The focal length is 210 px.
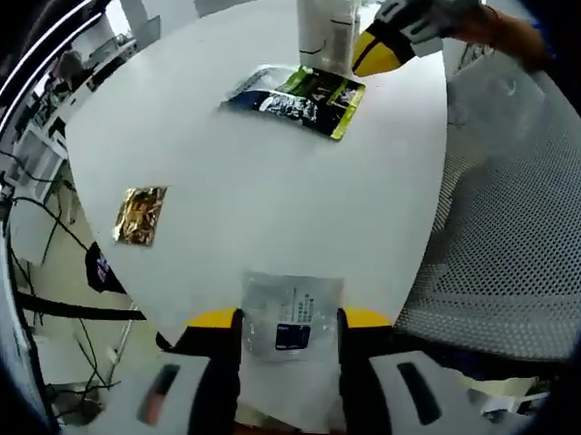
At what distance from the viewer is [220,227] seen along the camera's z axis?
0.159m

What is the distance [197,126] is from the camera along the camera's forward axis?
0.207 meters

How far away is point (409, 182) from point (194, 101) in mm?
284

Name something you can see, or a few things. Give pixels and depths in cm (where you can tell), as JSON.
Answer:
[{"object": "white counter", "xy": [245, 179], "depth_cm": 17.4}, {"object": "clear sachet", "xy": [291, 314]}, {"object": "gold foil packet", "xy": [140, 215], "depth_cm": 16.9}, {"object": "mesh chair", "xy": [516, 227]}]

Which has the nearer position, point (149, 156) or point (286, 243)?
point (286, 243)

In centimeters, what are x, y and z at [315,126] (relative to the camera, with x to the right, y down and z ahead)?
(2.5, -9.1, 18.9)

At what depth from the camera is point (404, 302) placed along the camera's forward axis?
0.422ft

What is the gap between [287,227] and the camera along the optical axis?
0.156 m

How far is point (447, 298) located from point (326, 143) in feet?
0.556

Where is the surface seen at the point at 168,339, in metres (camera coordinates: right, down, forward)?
(-0.104, 0.104, 0.127)

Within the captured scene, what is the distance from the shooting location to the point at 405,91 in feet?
0.715

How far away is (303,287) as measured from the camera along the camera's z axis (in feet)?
0.425

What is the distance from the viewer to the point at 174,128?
0.212 m

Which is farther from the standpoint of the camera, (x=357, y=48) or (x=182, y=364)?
(x=357, y=48)

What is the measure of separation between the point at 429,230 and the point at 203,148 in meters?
0.231

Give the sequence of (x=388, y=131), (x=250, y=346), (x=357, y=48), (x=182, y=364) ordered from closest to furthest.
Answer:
(x=182, y=364) < (x=250, y=346) < (x=357, y=48) < (x=388, y=131)

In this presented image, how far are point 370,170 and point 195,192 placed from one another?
160 mm

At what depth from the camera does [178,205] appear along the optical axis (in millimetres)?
170
